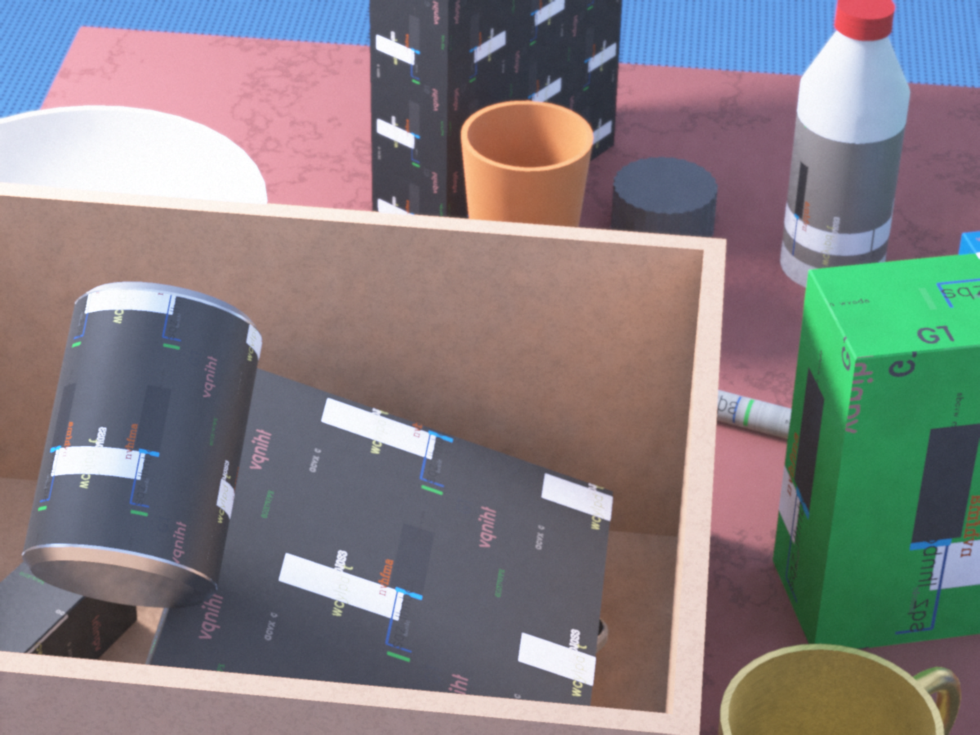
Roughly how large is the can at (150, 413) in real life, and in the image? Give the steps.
Real size ≈ 12.6 cm
Edge pixels: (113, 602), (176, 286)
Apparent size = √((176 - 113)² + (602 - 286)²) = 322 px
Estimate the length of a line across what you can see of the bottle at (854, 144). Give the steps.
Real size ≈ 5.6 cm
Edge pixels: (794, 137), (901, 150)
Apparent size = √((901 - 794)² + (150 - 137)²) = 108 px
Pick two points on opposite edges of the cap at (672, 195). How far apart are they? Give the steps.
Real size ≈ 5.8 cm
Edge pixels: (612, 191), (716, 199)
Apparent size = √((716 - 612)² + (199 - 191)²) = 104 px
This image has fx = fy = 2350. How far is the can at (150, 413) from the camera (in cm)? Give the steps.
Distance from the camera = focal length · real size / apparent size = 2350 · 12.6 / 322 = 92.0 cm
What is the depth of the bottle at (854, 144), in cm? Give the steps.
Distance from the camera = focal length · real size / apparent size = 2350 · 5.6 / 108 = 121.9 cm
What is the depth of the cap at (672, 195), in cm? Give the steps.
Distance from the camera = focal length · real size / apparent size = 2350 · 5.8 / 104 = 131.1 cm
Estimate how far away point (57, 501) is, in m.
0.865
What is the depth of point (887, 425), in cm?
98.8
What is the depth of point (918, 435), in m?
0.995
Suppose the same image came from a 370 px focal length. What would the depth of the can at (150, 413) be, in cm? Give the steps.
Distance from the camera = focal length · real size / apparent size = 370 · 12.6 / 322 = 14.5 cm
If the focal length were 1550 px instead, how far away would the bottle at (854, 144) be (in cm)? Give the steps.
Distance from the camera = focal length · real size / apparent size = 1550 · 5.6 / 108 = 80.4 cm
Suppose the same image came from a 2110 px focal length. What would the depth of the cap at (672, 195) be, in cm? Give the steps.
Distance from the camera = focal length · real size / apparent size = 2110 · 5.8 / 104 = 117.7 cm
